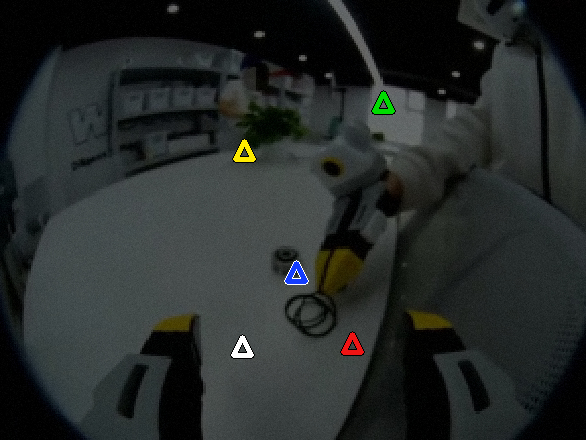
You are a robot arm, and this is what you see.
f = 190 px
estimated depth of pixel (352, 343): 0.16 m
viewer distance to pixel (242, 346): 0.15 m
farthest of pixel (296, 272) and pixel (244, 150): Pixel (244, 150)
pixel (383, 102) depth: 3.98 m
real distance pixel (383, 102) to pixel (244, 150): 4.54 m
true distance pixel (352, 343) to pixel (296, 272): 0.12 m
